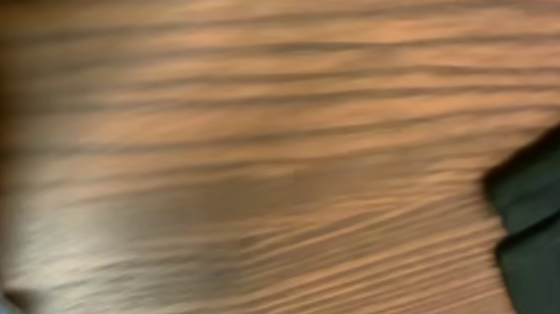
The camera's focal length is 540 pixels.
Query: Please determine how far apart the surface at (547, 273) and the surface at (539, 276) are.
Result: 0.003m.
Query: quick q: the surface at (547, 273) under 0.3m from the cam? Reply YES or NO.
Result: YES.
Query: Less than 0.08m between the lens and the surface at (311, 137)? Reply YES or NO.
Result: NO.
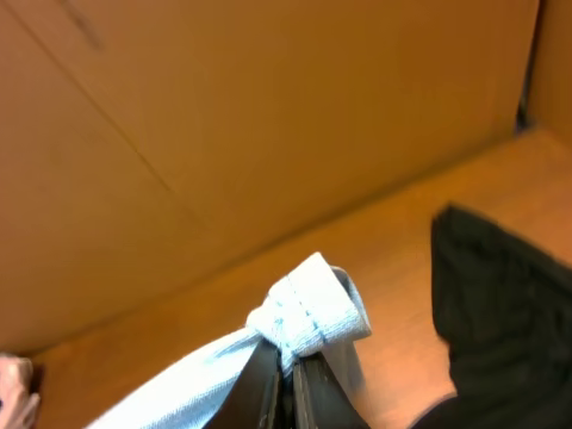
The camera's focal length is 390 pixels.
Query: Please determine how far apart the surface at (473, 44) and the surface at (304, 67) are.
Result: 0.283m.
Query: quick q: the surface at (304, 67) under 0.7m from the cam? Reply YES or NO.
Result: YES.
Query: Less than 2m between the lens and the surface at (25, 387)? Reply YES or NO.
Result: YES.
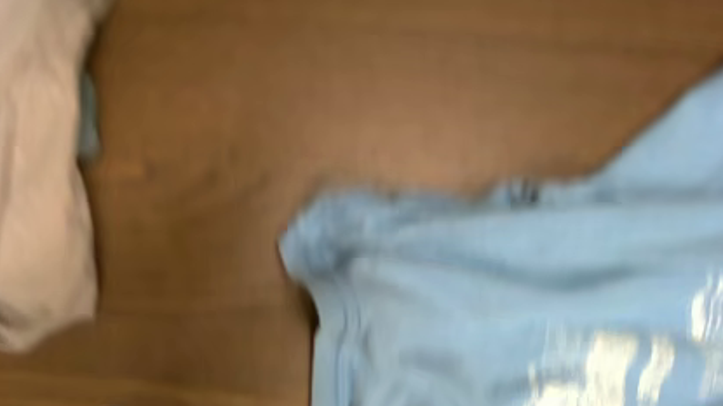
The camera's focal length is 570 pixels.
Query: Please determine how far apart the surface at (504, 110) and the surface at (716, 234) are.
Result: 0.142m.
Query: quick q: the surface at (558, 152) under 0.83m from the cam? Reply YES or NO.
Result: YES.
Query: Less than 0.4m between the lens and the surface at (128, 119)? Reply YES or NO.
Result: YES.
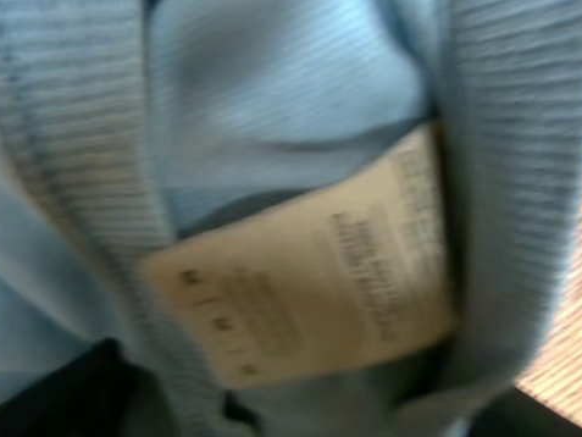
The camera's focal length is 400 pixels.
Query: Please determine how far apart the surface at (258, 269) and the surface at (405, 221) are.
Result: 0.032m.
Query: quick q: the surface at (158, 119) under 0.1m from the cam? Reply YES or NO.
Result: YES.
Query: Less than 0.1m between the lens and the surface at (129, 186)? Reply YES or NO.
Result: YES.
